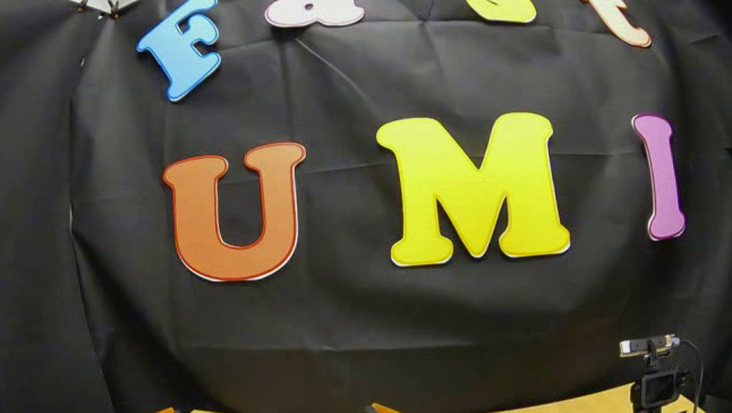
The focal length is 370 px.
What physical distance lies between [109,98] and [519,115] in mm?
958

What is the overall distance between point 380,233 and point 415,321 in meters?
0.187

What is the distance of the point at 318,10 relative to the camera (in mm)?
785

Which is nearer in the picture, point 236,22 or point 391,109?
point 391,109

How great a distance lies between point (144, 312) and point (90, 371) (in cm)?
21.9

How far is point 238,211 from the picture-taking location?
0.678 metres

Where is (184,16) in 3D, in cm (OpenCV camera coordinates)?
(-46.1, -65.7, 82.4)

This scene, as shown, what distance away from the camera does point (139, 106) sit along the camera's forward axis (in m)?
0.763

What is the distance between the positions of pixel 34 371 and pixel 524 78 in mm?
1218

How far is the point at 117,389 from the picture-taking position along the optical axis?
57.3cm

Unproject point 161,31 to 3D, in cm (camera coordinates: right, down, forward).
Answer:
(-53.4, -61.9, 82.6)

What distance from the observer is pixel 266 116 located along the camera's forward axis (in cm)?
73.0

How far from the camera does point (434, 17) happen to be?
2.450 ft

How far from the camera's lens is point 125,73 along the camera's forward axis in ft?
2.587

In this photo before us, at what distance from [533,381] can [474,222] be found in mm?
367

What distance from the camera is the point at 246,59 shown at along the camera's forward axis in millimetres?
770

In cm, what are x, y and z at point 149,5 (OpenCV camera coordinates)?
(-62.0, -79.9, 86.0)

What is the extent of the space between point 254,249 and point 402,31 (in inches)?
25.21

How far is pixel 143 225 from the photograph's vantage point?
65.2 cm

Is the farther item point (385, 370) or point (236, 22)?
point (236, 22)
